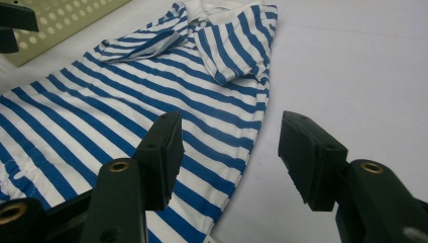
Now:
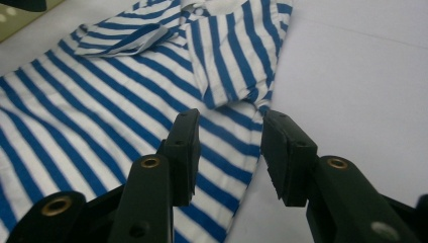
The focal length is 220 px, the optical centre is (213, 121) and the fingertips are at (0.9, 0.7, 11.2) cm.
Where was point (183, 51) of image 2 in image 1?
[193, 51]
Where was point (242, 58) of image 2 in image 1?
[242, 50]
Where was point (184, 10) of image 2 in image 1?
[190, 24]
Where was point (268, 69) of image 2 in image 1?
[264, 55]
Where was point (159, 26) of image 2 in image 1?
[173, 32]
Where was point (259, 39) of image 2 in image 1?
[254, 36]
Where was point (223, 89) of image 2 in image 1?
[230, 69]
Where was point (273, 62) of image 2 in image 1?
[267, 50]
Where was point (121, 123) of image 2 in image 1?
[145, 102]
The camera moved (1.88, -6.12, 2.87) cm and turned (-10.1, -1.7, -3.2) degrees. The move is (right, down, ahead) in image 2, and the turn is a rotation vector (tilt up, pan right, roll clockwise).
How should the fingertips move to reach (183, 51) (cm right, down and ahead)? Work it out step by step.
In image 1: (193, 51)
Lens distortion: small
Corrected for the turn = (193, 51) rotated by (10.1, 1.7, 3.2) degrees = (204, 5)
Disparity in y = 5 − 51 = -46 px
Pixels from centre = 5 − 121 = -116 px
Depth = (focal length × move down − pixels from centre × move ahead) ÷ disparity = (220 × (-6.12) − (-116) × 2.87) ÷ (-46) = (-1346.4 − (-332.92)) ÷ (-46) = -1013.48 ÷ (-46) = 22.0 cm
Right of the camera = (x − centre x) × depth ÷ focal length = (183 − 213) × 22.0 ÷ 220 = -3.0 cm
Down from the camera = (y − centre y) × depth ÷ focal length = (51 − 121) × 22.0 ÷ 220 = -7.0 cm
From the fingertips = (right, down, depth) − fingertips = (-3.0, -7.0, 22.0) − (0.9, 0.7, 11.2) = (-3.9, -7.7, 10.8) cm
Between the fingers? no
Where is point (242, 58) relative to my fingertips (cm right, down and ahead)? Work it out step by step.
In image 1: (242, 50)
Lens distortion: small
Corrected for the turn = (242, 50) rotated by (10.1, 1.7, 3.2) degrees = (257, 6)
Disparity in y = 6 − 58 = -52 px
Pixels from centre = 6 − 121 = -115 px
Depth = (focal length × move down − pixels from centre × move ahead) ÷ disparity = (220 × (-6.12) − (-115) × 2.87) ÷ (-52) = (-1346.4 − (-330.05)) ÷ (-52) = -1016.35 ÷ (-52) = 19.5 cm
Right of the camera = (x − centre x) × depth ÷ focal length = (242 − 213) × 19.5 ÷ 220 = 2.6 cm
Down from the camera = (y − centre y) × depth ÷ focal length = (58 − 121) × 19.5 ÷ 220 = -5.6 cm
From the fingertips = (right, down, depth) − fingertips = (2.6, -5.6, 19.5) − (0.9, 0.7, 11.2) = (1.7, -6.3, 8.3) cm
Between the fingers? no
